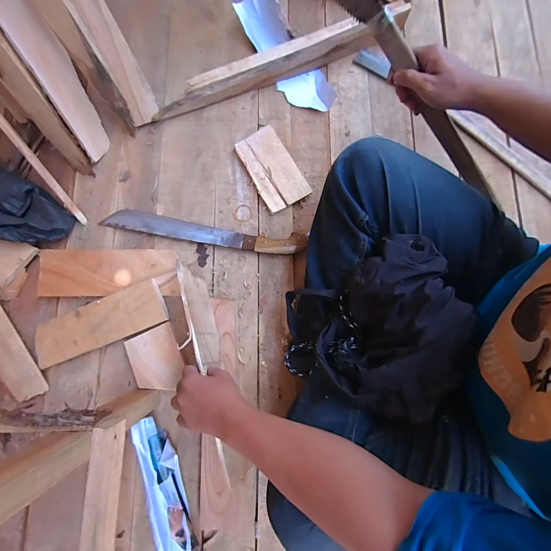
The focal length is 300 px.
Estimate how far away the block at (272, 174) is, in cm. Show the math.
Endpoints: (250, 135), (293, 204)
True size ≈ 17.5 cm
Apparent size = √((293 − 250)² + (204 − 135)²) = 81 px
Distance from the camera = focal length × true size ÷ apparent size = 300 × 17.5 ÷ 81 = 64.8 cm
